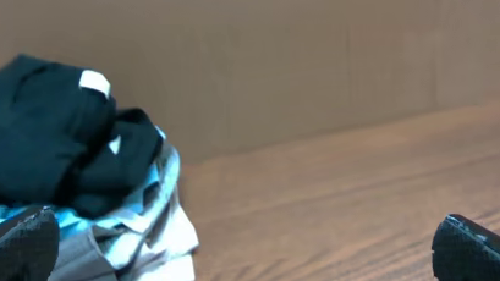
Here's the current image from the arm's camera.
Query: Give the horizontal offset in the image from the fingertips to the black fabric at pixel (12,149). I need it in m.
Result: left 0.208m
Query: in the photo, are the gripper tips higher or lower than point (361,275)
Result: higher
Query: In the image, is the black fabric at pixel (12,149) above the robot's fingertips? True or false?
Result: true
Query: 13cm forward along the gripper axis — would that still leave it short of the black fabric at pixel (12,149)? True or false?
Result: true
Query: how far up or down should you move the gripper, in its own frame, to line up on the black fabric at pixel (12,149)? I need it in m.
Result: down 0.128m
